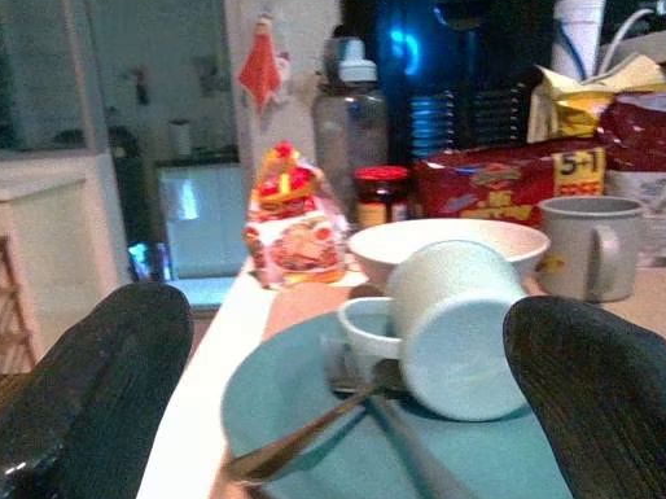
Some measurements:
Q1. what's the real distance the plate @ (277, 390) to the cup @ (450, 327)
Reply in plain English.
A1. My estimate is 4.1 inches.

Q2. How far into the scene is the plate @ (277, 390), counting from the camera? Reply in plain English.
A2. Close to 11.6 inches.

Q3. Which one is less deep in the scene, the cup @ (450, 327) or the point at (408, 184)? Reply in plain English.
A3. I'd say the cup @ (450, 327).

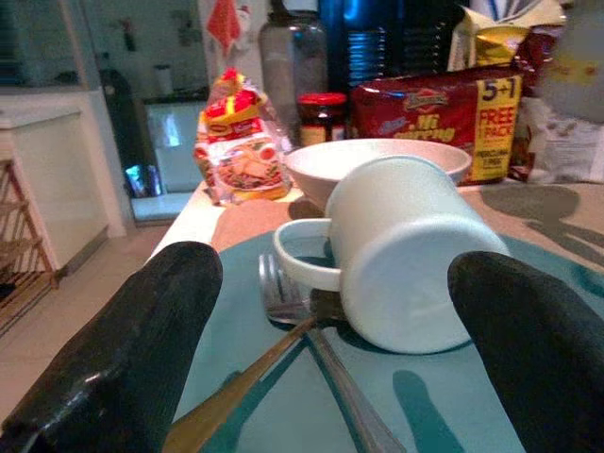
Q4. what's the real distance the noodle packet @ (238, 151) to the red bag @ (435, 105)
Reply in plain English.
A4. My estimate is 8.6 inches.

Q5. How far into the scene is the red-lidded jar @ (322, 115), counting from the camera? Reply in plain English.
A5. Close to 18.3 inches.

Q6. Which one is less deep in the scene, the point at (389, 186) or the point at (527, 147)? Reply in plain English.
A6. I'd say the point at (389, 186).

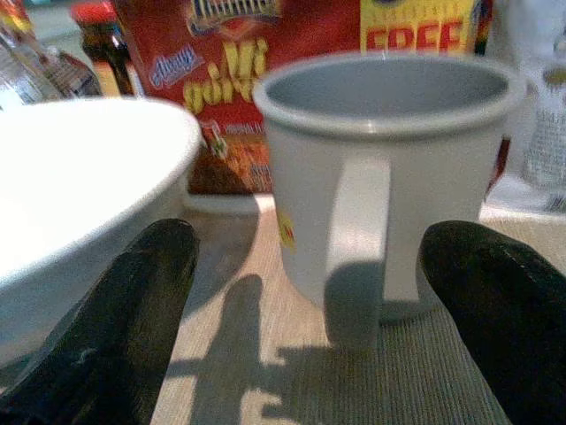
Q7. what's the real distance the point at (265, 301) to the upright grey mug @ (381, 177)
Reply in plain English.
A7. My estimate is 3.1 inches.

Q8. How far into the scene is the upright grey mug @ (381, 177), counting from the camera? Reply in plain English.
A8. Close to 3.3 inches.

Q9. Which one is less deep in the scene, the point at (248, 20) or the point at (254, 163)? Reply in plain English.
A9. I'd say the point at (248, 20).

